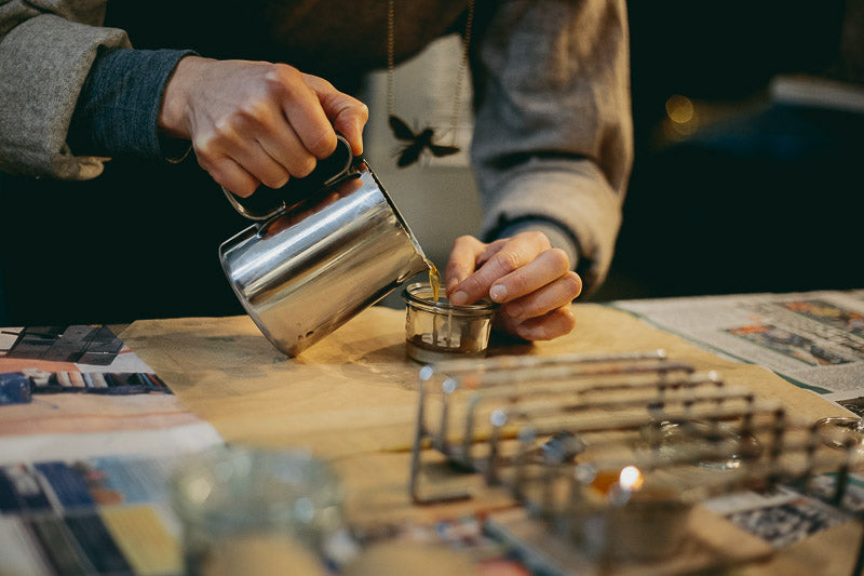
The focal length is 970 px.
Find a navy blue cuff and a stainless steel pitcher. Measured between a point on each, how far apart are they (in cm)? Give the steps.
Navy blue cuff: pixel (125, 105), depth ≈ 61.7 cm
Stainless steel pitcher: pixel (319, 253), depth ≈ 57.2 cm
Difference in the image plane ≈ 16.0 cm
Depth difference = 61.7 − 57.2 = 4.5 cm
Straight-line distance = √(difference in the image plane² + depth difference²) = √(16.0² + 4.5²) = 16.6 cm
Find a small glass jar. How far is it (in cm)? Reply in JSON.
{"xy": [444, 326], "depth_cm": 62.4}
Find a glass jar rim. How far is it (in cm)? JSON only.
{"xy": [444, 305], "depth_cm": 61.6}
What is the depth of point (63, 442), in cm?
47.3
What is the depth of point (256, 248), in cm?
57.4
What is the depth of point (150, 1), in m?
0.752
